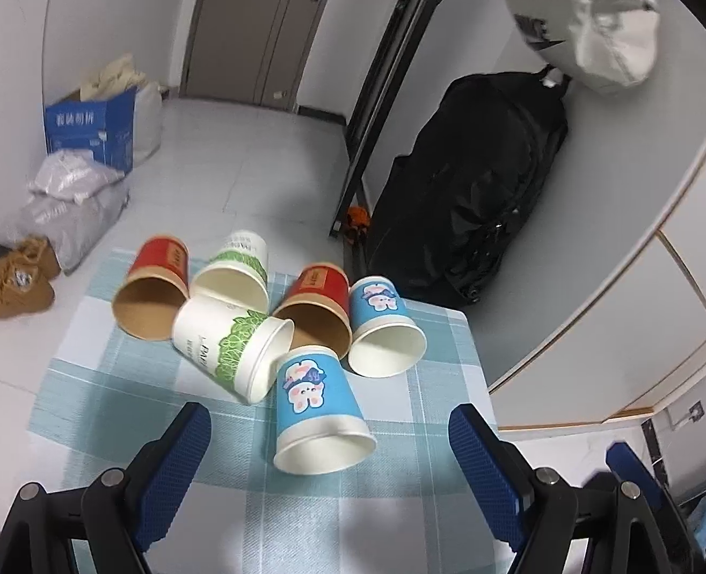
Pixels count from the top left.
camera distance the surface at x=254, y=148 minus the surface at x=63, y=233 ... 716 mm
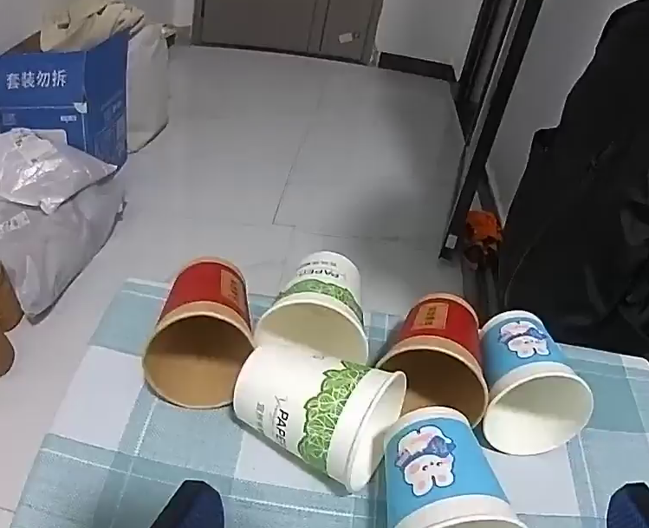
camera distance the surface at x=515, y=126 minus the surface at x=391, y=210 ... -142 mm
